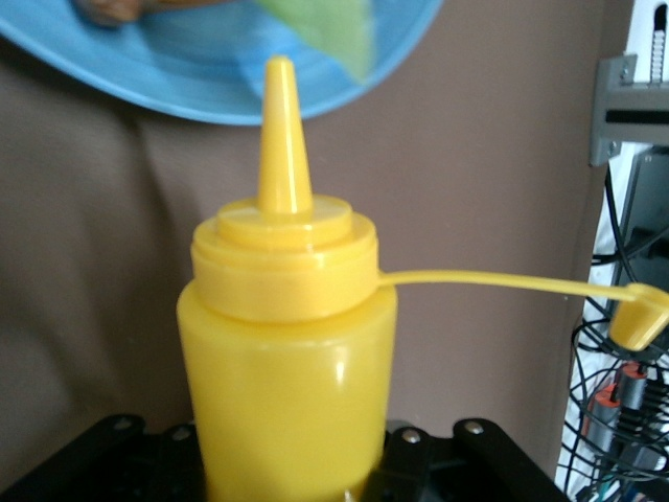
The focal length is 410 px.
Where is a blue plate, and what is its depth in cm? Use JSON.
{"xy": [191, 63], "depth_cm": 13.7}
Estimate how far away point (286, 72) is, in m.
0.086
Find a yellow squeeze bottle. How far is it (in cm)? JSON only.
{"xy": [286, 313], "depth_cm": 8.0}
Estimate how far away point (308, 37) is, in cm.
15.6
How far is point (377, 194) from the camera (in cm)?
21.7
